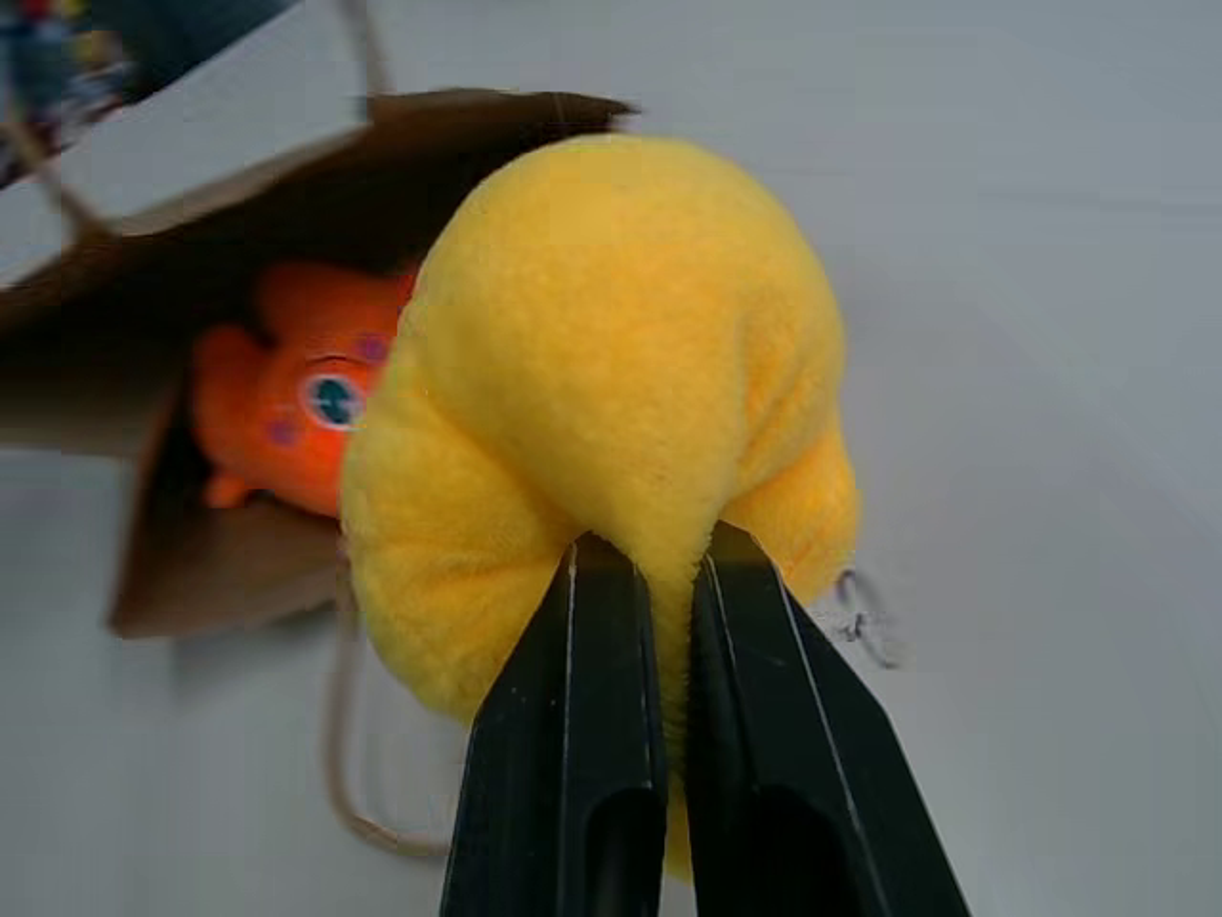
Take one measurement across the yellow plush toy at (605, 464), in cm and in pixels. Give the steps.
Actual size: about 7.7 cm
Endpoints: (392, 354), (831, 582)
Size in pixels = sqrt((831 - 392)^2 + (582 - 354)^2) = 495 px
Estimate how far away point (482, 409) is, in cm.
9.5
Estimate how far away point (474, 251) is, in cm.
9.5
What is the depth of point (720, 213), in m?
0.094
